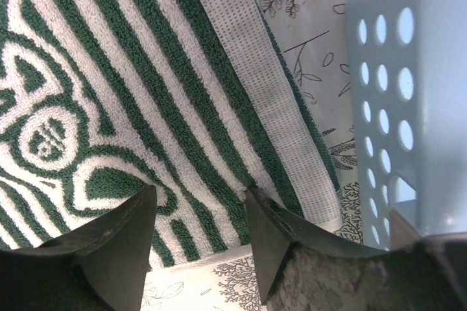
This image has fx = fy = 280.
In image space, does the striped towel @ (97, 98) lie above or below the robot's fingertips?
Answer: above
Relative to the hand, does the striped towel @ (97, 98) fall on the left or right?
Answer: left
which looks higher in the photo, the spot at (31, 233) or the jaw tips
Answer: the jaw tips
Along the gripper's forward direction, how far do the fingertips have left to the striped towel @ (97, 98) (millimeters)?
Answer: 26 mm
